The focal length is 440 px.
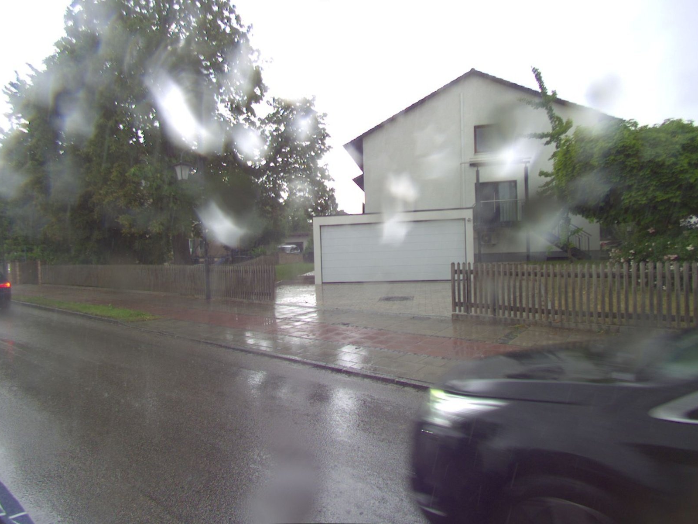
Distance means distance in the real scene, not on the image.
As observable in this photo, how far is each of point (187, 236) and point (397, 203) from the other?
34.9 ft

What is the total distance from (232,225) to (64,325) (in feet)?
28.4

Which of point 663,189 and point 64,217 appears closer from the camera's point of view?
point 663,189

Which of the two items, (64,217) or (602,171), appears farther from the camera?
(64,217)

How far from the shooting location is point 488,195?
21835mm

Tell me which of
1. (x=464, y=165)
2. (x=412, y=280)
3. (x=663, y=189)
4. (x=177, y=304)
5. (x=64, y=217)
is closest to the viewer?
(x=663, y=189)

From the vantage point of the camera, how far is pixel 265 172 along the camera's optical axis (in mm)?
20560

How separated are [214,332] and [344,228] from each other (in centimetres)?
916

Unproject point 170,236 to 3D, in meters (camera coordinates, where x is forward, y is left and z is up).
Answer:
(17.36, 7.27, 1.00)

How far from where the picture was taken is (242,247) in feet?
119

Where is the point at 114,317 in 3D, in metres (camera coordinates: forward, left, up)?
(10.73, 5.93, -1.36)

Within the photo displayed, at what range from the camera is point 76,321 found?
1084 centimetres

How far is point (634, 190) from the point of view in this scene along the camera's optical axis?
1001 centimetres

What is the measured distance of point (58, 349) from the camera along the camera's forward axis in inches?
296

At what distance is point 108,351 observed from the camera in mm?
20425

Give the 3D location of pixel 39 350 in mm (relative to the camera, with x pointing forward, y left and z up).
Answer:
(7348, 5403, -1507)

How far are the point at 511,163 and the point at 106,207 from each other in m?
17.3

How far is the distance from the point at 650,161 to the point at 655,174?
0.31 meters

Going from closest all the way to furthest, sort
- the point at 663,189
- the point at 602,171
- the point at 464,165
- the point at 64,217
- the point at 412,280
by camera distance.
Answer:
1. the point at 663,189
2. the point at 602,171
3. the point at 412,280
4. the point at 64,217
5. the point at 464,165

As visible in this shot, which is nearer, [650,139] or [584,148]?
[650,139]

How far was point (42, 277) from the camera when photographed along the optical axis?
23.3 metres

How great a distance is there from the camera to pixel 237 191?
18.7 m

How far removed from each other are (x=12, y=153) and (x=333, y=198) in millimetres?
17158
